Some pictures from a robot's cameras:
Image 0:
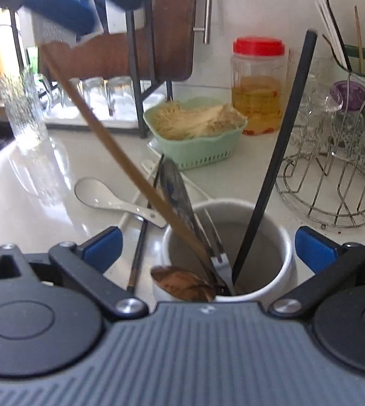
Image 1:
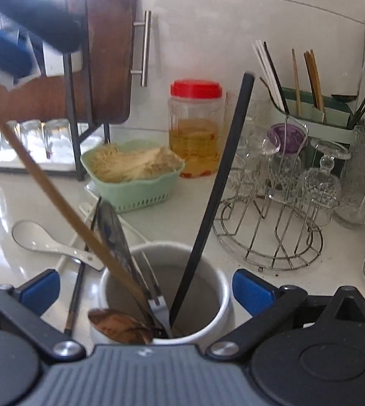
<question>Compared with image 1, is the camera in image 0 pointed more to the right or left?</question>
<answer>left</answer>
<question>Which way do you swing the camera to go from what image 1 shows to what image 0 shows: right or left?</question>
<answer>left</answer>
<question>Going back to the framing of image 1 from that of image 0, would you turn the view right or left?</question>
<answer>right</answer>
